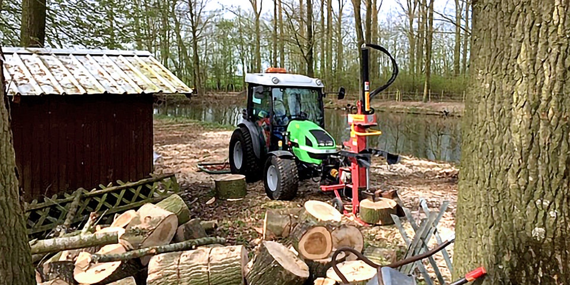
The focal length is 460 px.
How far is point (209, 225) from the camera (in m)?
4.762
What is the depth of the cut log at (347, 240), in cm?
383.6
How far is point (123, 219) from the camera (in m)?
4.055
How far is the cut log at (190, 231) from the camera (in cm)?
416.4
